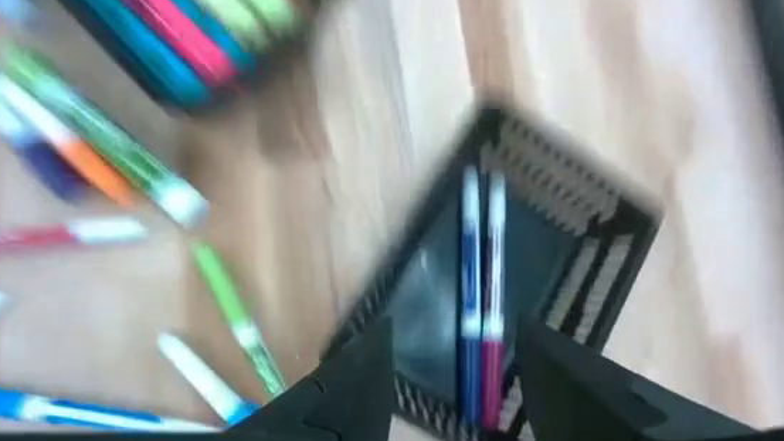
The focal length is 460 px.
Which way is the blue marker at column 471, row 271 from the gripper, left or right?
Confirmed: right.
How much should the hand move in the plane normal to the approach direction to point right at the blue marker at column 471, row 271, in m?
Move the gripper 0.023 m right and 0.044 m down.
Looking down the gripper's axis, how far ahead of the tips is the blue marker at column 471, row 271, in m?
0.144 m more.
